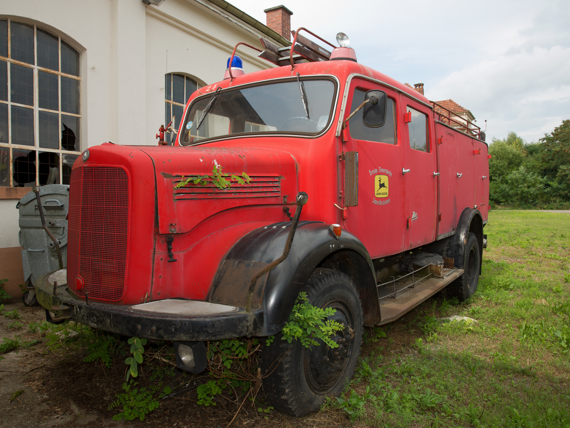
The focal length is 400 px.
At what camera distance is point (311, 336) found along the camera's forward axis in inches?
93.7

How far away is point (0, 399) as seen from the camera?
9.00ft

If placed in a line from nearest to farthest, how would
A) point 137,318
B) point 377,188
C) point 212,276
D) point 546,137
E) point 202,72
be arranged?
point 137,318
point 212,276
point 377,188
point 202,72
point 546,137

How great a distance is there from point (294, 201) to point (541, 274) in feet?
18.3

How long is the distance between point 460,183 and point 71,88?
573 centimetres

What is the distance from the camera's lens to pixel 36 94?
216 inches

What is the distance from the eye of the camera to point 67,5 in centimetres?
571

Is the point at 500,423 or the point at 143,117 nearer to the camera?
the point at 500,423

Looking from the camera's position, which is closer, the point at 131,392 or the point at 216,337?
the point at 216,337

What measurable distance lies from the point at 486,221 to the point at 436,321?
2981 millimetres

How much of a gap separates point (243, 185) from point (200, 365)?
3.60ft

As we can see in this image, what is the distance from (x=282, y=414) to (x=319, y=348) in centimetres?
47

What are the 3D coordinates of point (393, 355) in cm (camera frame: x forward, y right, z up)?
(351, 94, -123)

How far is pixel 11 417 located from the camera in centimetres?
251

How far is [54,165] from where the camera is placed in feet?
18.7

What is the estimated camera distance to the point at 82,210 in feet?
7.47

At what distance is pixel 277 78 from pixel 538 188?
35.9m

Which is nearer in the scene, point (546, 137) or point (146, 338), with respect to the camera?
point (146, 338)

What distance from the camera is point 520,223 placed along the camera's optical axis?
53.7 ft

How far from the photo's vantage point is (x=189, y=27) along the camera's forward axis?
7.73 meters

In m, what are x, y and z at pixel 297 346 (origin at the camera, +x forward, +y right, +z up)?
(2.35, 0.07, -0.77)

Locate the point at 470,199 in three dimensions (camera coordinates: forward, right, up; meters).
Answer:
(5.81, 2.65, 0.21)

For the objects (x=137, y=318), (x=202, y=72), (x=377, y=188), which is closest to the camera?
(x=137, y=318)
